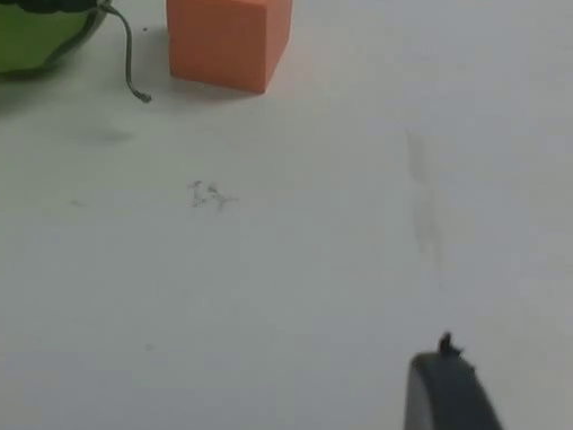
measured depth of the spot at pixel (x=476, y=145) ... 13.1 in
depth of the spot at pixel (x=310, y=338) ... 11.0 in
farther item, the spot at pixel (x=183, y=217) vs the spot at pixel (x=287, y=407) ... the spot at pixel (x=183, y=217)
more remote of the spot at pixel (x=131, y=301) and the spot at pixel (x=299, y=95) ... the spot at pixel (x=299, y=95)
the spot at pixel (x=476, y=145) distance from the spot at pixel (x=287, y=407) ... 4.5 in
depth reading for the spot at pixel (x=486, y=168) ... 12.8 in
